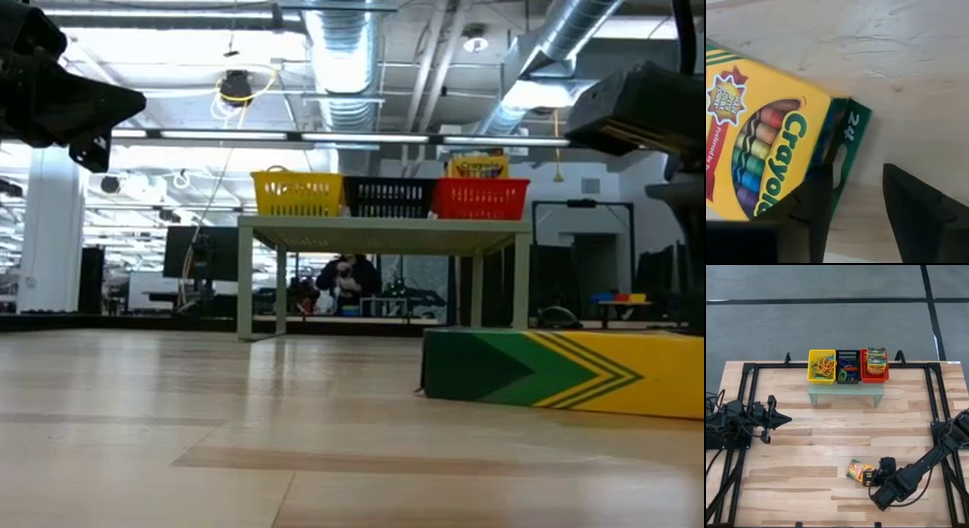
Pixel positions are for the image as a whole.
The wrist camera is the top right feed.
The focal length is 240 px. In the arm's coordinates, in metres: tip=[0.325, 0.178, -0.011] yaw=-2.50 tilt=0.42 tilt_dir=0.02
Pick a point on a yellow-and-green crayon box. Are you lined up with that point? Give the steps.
Yellow-and-green crayon box: pixel (741, 139)
Going straight down, the gripper lands at: (860, 171)
Offset right in the image ≈ -0.048 m
Offset up in the image ≈ 0.016 m
Image right, in the arm's axes = (cos(yaw), sin(yaw)) = (cos(-2.50), sin(-2.50)) = (-0.801, -0.598)
Image up, in the arm's axes = (-sin(yaw), cos(yaw)) = (0.598, -0.801)
Move = offset right × image right + offset up × image up = -0.048 × (-0.801, -0.598) + 0.016 × (0.598, -0.801) = (0.048, 0.016) m
New position = tip + move = (0.325, 0.178) + (0.048, 0.016) = (0.373, 0.194) m
Length of the move = √(0.048² + 0.016²) = 0.051 m
Lined up (within 0.02 m)? 0.051 ≥ 0.02, so no
